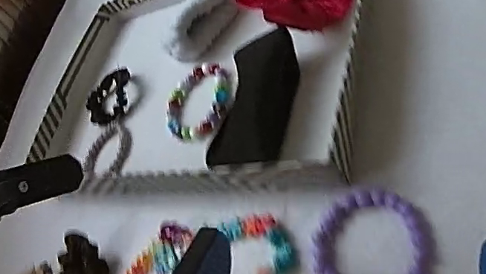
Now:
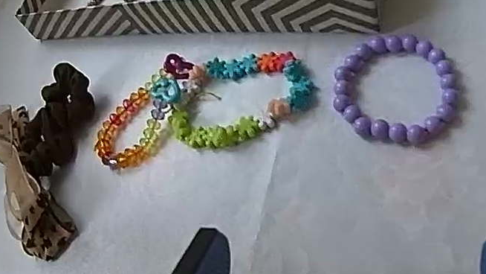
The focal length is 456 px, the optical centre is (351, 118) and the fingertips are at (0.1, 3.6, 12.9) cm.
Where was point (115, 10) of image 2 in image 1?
[108, 178]
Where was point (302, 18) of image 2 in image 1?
[275, 181]
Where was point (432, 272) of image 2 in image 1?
out of view
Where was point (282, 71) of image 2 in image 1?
[265, 235]
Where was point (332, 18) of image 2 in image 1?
[303, 179]
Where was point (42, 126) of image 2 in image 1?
out of view
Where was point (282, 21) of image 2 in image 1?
[258, 184]
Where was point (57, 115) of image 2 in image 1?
out of view
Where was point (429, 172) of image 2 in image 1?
out of view
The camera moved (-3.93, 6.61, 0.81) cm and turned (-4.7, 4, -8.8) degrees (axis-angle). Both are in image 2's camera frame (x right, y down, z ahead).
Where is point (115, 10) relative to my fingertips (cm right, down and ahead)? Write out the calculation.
In image 1: (108, 178)
Lens distortion: too large to triangulate
Estimated depth ≈ 28.4 cm
Right of the camera ≈ -16.6 cm
Down from the camera ≈ -7.6 cm
From the fingertips = (right, down, depth) − fingertips = (-16.6, -7.6, 28.4) − (0.1, 3.6, 12.9) = (-16.7, -11.2, 15.5) cm
Would the fingertips close on that exact spot? no
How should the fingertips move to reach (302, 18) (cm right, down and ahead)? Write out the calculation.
In image 1: (275, 181)
Lens distortion: small
With the camera's turn undone = (275, 181) rotated by (4.7, -4, 8.8) degrees = (237, 129)
Parallax in y = 129 − 18 = 111 px
Pixels from centre = 129 − 118 = 11 px
Depth = (focal length × move down − pixels from centre × move ahead) / parallax = (456 × 6.61 − 11 × 0.81) / 111 = (3014.16 − 8.91) / 111 = 3005.25 / 111 = 27.1 cm
Right of the camera = (x − centre x) × depth / focal length = (302 − 351) × 27.1 / 456 = -2.9 cm
Down from the camera = (y − centre y) × depth / focal length = (18 − 118) × 27.1 / 456 = -5.9 cm
From the fingertips = (right, down, depth) − fingertips = (-2.9, -5.9, 27.1) − (0.1, 3.6, 12.9) = (-3.0, -9.5, 14.2) cm
Would the fingertips close on that exact spot? no
